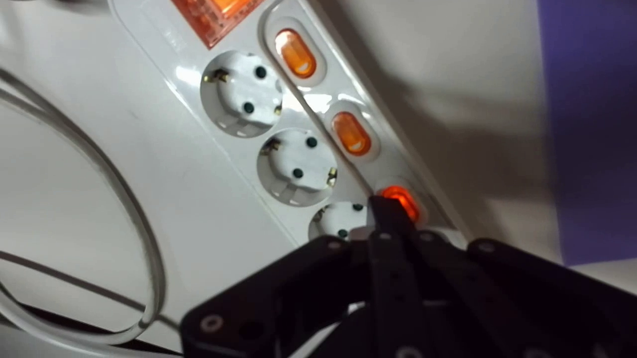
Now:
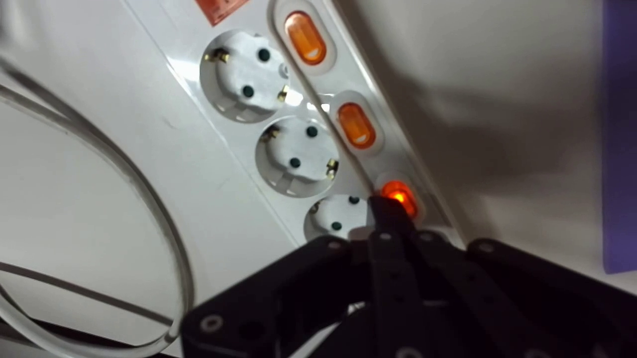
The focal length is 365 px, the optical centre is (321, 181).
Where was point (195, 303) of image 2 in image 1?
[169, 291]
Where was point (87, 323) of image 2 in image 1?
[69, 309]
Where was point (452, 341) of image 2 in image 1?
on the gripper
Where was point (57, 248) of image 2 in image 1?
[39, 235]
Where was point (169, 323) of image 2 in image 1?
[142, 309]
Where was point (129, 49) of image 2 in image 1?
[95, 45]
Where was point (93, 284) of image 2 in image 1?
[73, 271]
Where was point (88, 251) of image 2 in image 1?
[67, 238]
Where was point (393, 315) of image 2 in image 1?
on the gripper
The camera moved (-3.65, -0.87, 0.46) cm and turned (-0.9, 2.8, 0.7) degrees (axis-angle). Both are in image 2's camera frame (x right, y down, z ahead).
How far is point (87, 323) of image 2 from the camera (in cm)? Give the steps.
In image 1: (69, 309)
Lens distortion: small
With the camera's turn undone = (69, 309) rotated by (0.9, -2.8, -0.7) degrees = (45, 310)
Parallax in x = 45 − 87 = -42 px
Pixels from centre = 45 − 321 = -276 px
Depth = (focal length × move right − pixels from centre × move ahead) / parallax = (365 × (-3.65) − (-276) × 0.46) / (-42) = (-1332.25 − (-126.96)) / (-42) = -1205.29 / (-42) = 28.7 cm
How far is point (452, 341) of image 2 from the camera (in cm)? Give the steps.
In image 1: it moves with the camera, so can't triangulate
Depth by eye ≈ 8.4 cm
